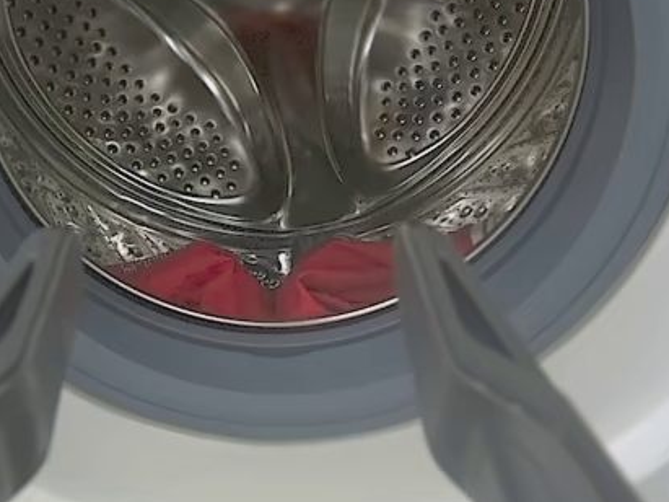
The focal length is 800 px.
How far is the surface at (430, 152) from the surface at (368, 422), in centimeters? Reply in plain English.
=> The distance separating the surface at (430, 152) and the surface at (368, 422) is roughly 41.1 centimeters.
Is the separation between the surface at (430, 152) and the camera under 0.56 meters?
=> No.
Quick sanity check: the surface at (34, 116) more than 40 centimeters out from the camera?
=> Yes.
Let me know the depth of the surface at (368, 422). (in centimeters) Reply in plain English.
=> The camera is separated from the surface at (368, 422) by 41.6 centimeters.
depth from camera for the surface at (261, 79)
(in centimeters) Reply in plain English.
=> The estimated depth of the surface at (261, 79) from the camera is 72.3 centimeters.
